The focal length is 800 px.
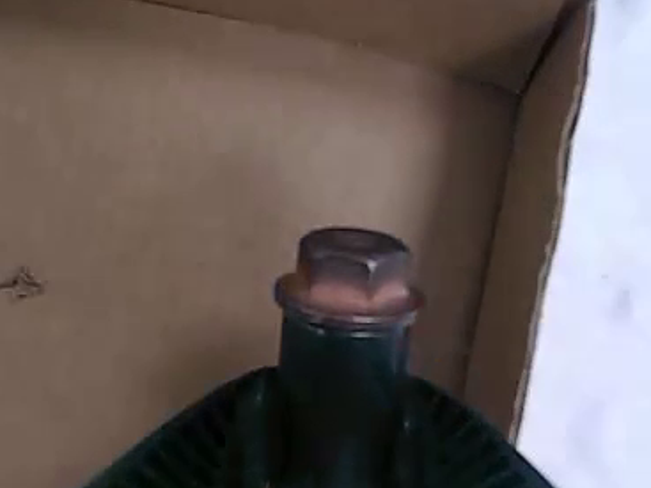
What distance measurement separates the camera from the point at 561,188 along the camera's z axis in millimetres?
131

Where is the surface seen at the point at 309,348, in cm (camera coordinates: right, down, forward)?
(-0.2, 1.5, 11.4)

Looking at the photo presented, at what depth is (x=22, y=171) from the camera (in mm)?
171

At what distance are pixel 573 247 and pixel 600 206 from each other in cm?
1.1

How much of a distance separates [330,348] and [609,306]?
7.9cm

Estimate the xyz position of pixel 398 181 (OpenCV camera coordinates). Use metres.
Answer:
(0.015, -0.013, 0.166)

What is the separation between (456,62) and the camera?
16.4 cm

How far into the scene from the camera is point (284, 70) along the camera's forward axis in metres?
0.171

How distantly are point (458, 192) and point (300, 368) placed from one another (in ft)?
0.215

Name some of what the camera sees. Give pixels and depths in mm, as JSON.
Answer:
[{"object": "copper bolt", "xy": [353, 275], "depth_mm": 111}, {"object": "cardboard box", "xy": [38, 196], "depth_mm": 170}, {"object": "black sleeve", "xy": [334, 407], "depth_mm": 115}]

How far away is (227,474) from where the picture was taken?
0.103 meters

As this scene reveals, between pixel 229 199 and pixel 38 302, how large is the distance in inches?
1.76

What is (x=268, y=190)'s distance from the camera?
168mm

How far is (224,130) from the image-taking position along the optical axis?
0.170 m

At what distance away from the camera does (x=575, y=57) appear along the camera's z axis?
0.134 metres
